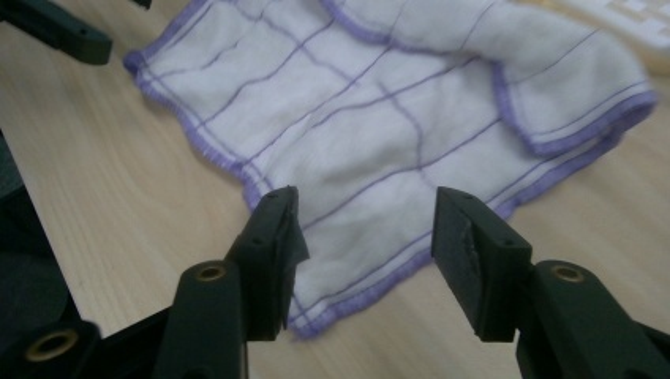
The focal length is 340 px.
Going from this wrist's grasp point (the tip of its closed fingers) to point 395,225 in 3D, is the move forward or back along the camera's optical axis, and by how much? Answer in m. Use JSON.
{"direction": "forward", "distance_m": 0.053}

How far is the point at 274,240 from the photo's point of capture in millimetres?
75

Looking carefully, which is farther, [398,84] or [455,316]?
[398,84]

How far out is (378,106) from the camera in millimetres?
200

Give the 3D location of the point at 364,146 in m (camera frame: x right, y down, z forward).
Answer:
(0.016, -0.024, 0.187)

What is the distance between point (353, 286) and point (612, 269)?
0.113 metres

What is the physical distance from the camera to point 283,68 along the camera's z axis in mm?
219

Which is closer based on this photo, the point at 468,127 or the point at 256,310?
the point at 256,310

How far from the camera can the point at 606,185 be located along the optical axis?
0.549ft

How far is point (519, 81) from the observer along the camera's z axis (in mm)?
200

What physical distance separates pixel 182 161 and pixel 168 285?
68mm

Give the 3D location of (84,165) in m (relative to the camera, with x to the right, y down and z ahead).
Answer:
(-0.142, -0.014, 0.194)

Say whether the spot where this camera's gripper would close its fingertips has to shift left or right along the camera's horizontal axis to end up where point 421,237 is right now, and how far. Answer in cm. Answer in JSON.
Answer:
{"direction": "right", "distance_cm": 3.2}

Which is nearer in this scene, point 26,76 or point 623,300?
point 623,300

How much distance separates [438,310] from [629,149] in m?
0.133

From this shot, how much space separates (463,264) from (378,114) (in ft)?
0.425

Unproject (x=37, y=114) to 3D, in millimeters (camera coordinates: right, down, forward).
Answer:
(-186, -47, 214)

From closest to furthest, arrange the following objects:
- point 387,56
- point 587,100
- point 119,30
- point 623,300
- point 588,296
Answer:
point 588,296 < point 623,300 < point 587,100 < point 387,56 < point 119,30

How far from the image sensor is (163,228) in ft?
0.569

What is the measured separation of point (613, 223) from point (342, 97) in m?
0.151

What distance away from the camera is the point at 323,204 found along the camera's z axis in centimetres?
17.3

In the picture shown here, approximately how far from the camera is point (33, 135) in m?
0.206

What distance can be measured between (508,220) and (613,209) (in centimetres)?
5.0

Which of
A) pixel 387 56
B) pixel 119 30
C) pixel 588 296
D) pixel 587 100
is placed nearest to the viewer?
pixel 588 296

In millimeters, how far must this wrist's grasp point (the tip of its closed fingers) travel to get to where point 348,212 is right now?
58

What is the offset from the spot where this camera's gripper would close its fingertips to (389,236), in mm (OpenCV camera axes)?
(17, 16, 51)

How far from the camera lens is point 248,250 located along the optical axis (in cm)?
7.0
